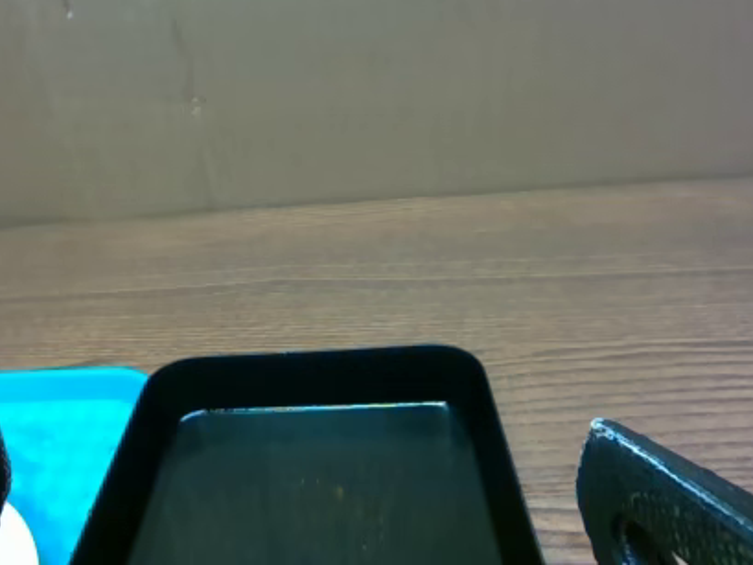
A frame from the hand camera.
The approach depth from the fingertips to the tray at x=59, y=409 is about 0.23 m.
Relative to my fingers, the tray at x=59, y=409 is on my left.
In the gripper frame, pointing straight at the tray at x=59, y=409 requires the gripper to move down.
